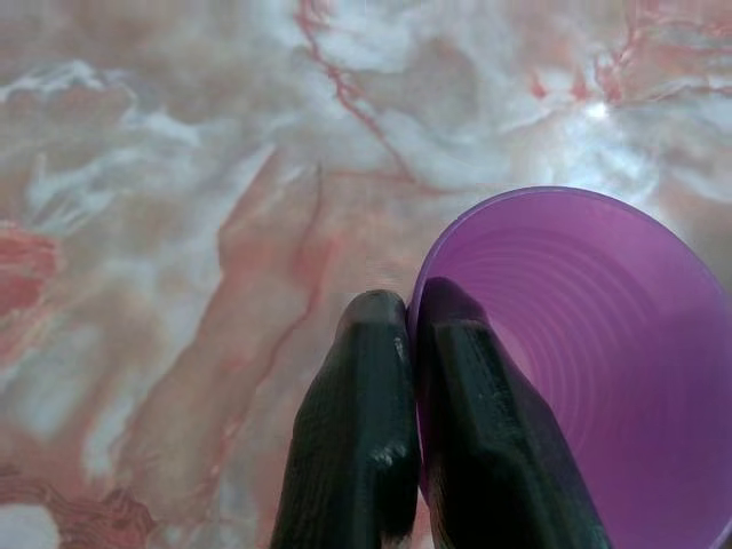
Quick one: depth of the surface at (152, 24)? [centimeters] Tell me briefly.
About 24.5 centimetres from the camera.
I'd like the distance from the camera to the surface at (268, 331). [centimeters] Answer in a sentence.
I'd say 17.8 centimetres.
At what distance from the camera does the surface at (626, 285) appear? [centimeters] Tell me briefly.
About 11.8 centimetres.
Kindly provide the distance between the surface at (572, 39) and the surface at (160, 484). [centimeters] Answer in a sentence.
That's roughly 28.8 centimetres.
